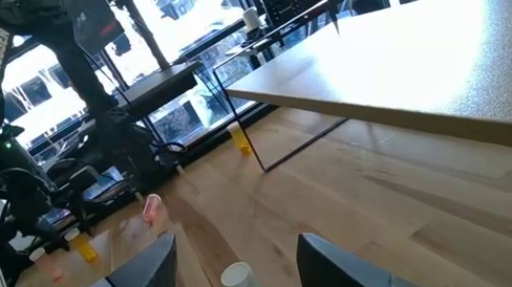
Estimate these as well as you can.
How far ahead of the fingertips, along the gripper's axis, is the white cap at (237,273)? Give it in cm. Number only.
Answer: 14.6
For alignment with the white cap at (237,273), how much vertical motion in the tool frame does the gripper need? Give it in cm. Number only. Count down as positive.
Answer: 11.1
